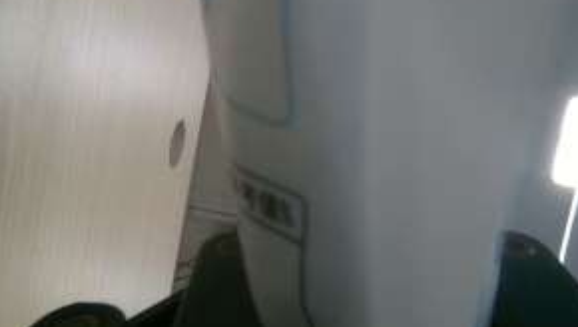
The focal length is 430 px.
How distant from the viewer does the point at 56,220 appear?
9.48 inches

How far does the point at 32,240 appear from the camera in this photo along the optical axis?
22.2cm

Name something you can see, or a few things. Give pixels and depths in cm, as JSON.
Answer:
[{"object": "bag", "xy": [385, 108], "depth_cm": 4.3}]

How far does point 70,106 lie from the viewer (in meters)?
0.230

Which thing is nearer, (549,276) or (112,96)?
(549,276)

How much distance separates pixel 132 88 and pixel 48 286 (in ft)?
0.443

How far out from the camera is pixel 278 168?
0.048 m

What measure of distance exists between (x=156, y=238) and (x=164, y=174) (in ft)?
0.216

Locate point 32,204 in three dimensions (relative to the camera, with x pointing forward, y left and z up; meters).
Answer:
(0.215, 0.124, -0.020)

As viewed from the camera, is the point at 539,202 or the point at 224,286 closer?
the point at 224,286

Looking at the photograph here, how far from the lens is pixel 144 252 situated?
1.336 ft

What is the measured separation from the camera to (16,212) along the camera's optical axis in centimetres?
20.4

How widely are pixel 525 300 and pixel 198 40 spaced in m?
0.426

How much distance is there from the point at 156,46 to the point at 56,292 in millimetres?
183

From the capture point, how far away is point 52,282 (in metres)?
0.250

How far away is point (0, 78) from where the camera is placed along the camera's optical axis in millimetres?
175

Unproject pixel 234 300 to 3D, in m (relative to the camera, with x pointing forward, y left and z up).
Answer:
(0.067, 0.008, -0.021)

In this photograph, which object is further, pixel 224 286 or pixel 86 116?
pixel 86 116
